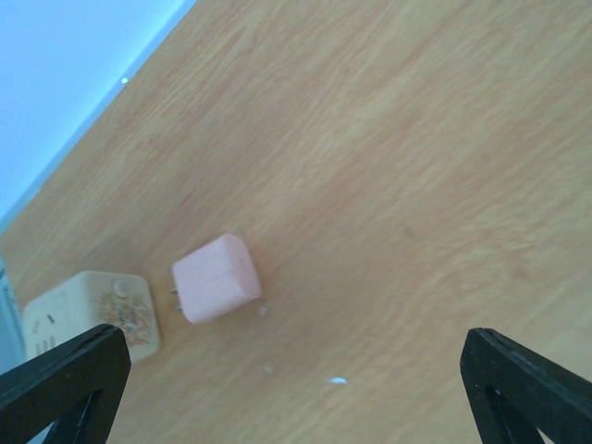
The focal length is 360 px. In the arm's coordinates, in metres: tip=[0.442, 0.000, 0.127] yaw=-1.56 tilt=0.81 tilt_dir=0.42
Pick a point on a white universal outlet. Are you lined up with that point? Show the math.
White universal outlet: at (93, 298)
Where the gripper would land, going straight down: (377, 334)
Offset right in the image ~ -0.158 m
Offset up in the image ~ 0.018 m
Image right, in the arm's axes = (cos(yaw), sin(yaw)) = (cos(-1.56), sin(-1.56)) = (0.011, -1.000)
Image up, in the arm's axes = (-sin(yaw), cos(yaw)) = (1.000, 0.011)
Move = offset right * image right + offset up * image up = -0.158 * (0.011, -1.000) + 0.018 * (1.000, 0.011) = (0.016, 0.158) m
Target = tip + move = (0.442, 0.000) + (0.016, 0.158) = (0.458, 0.158) m
Length of the move = sqrt(0.016**2 + 0.158**2) = 0.159 m
Lined up (within 0.02 m)? 0.159 >= 0.02, so no
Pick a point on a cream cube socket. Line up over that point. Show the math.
Cream cube socket: at (216, 279)
Where the gripper would land, going straight down: (377, 334)
Offset right in the image ~ -0.086 m
Offset up in the image ~ 0.029 m
Image right, in the arm's axes = (cos(yaw), sin(yaw)) = (cos(-1.56), sin(-1.56)) = (0.011, -1.000)
Image up, in the arm's axes = (-sin(yaw), cos(yaw)) = (1.000, 0.011)
Move = offset right * image right + offset up * image up = -0.086 * (0.011, -1.000) + 0.029 * (1.000, 0.011) = (0.028, 0.086) m
Target = tip + move = (0.442, 0.000) + (0.028, 0.086) = (0.470, 0.086) m
Length of the move = sqrt(0.028**2 + 0.086**2) = 0.090 m
Already lined up (within 0.02 m)? 0.090 >= 0.02, so no
